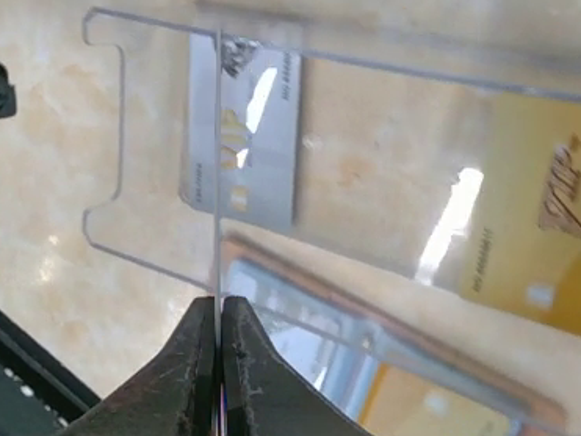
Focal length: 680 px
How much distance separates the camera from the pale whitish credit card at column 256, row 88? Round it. It's about 29 cm away.
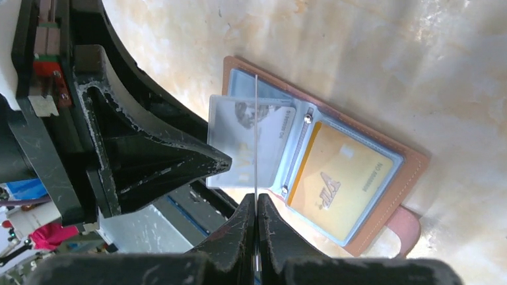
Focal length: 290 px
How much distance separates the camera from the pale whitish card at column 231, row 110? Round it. It's about 19 cm away.
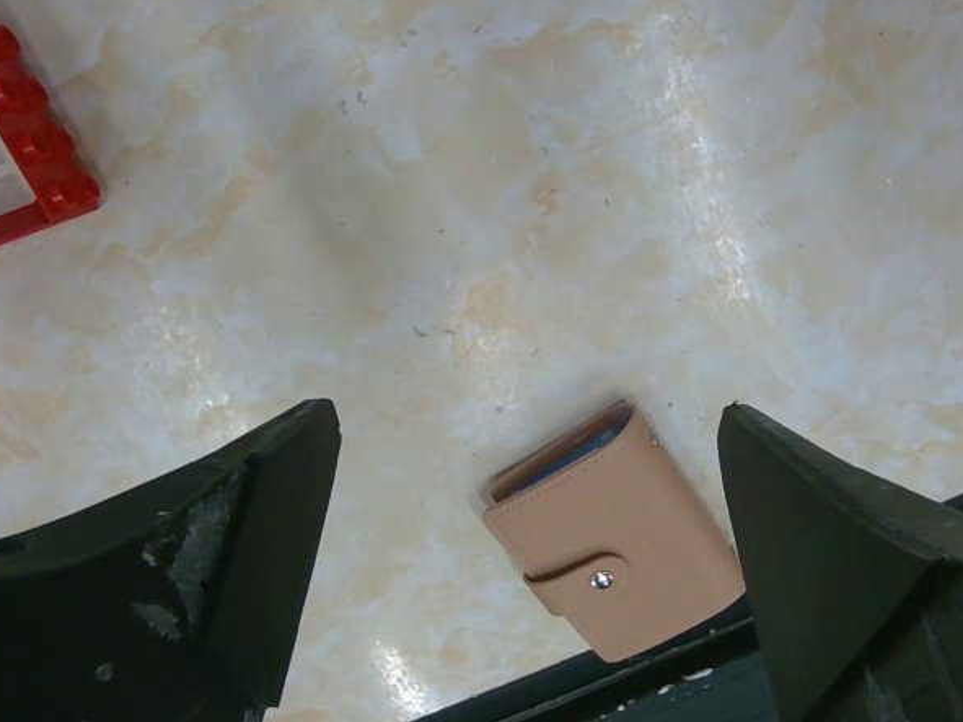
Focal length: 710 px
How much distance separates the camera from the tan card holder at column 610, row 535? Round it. It's about 29 cm away.
